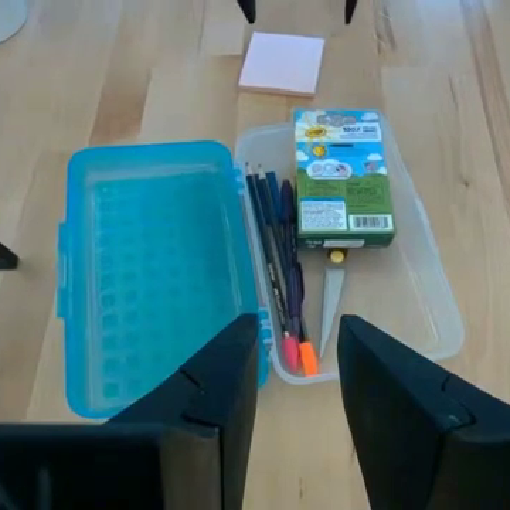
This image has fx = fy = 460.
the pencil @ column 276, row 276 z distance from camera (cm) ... 35.9
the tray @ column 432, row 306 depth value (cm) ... 35.3
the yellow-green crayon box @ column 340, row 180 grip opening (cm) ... 7.2
